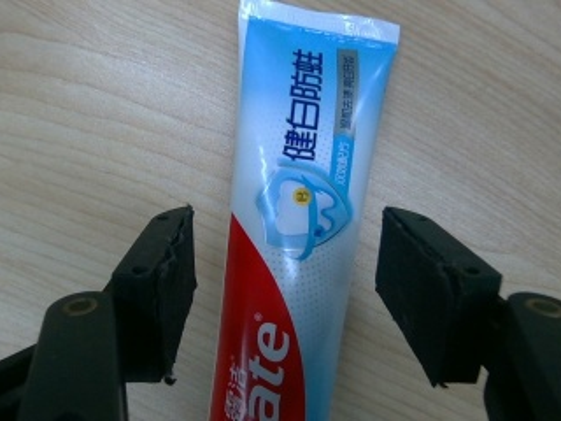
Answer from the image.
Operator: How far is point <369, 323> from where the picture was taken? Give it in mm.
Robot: 144
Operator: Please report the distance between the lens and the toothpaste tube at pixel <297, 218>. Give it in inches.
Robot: 4.6
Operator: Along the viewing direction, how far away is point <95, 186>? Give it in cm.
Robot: 13.9
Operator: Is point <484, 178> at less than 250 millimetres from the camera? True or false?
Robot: True
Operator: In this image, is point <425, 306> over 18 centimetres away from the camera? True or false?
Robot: False
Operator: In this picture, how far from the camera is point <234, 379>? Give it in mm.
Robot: 112
